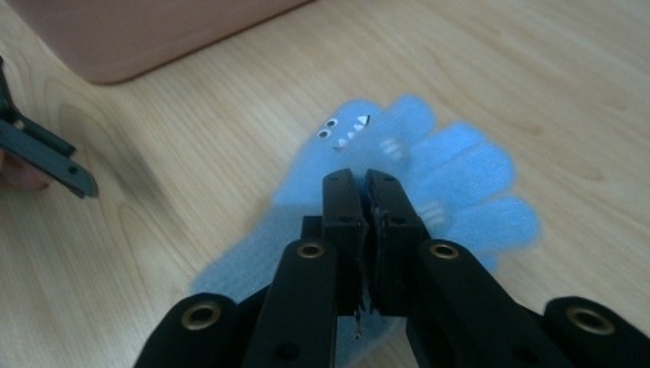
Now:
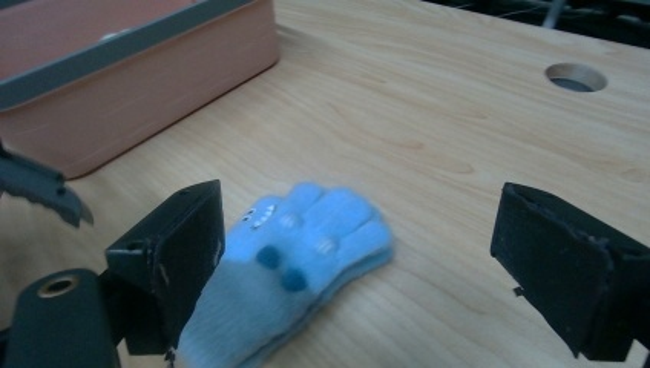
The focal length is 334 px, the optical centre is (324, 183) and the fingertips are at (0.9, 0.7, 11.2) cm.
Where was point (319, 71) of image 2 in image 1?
[417, 1]
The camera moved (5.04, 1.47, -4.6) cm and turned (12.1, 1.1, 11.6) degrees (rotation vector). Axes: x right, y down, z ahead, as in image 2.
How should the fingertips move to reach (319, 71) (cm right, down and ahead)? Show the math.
In image 1: (417, 1)
Lens distortion: small
Without the rotation = (417, 1) rotated by (-12.1, -1.1, -11.6) degrees = (374, 72)
Shift in x = 374 − 319 = 55 px
Pixels from centre = 374 − 324 = 50 px
Depth = (focal length × move right − pixels from centre × move ahead) / shift = (334 × 5.04 − 50 × (-4.6)) / 55 = (1683.36 − (-230)) / 55 = 1913.36 / 55 = 34.8 cm
Right of the camera = (x − centre x) × depth / focal length = (319 − 324) × 34.8 / 334 = -0.5 cm
Down from the camera = (y − centre y) × depth / focal length = (71 − 183) × 34.8 / 334 = -11.7 cm
Offset = (right, down, depth) − fingertips = (-0.5, -11.7, 34.8) − (0.9, 0.7, 11.2) = (-1.4, -12.4, 23.6) cm
Between the fingers? no
